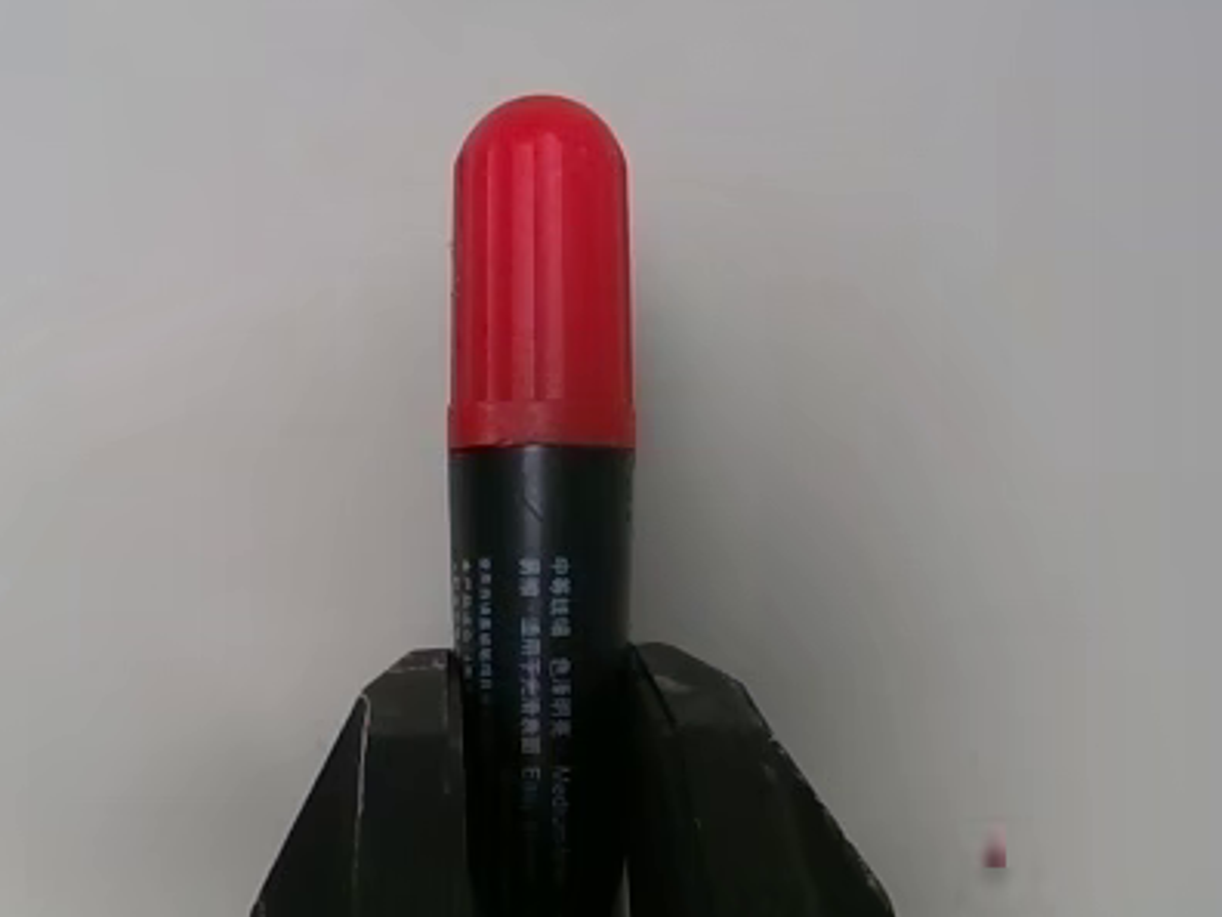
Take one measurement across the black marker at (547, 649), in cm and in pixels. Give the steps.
True size ≈ 1.6 cm
Endpoints: (458, 649), (624, 649)
Size in the image = 624 − 458 = 166 px
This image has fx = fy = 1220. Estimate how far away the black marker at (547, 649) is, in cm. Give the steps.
Distance = focal length × true size / size in the image = 1220 × 1.6 / 166 = 11.8 cm
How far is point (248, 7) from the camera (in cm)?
16.4
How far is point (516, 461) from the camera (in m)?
0.113
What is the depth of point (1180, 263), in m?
0.190
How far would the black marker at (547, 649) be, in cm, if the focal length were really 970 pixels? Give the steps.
Distance = focal length × true size / size in the image = 970 × 1.6 / 166 = 9.3 cm
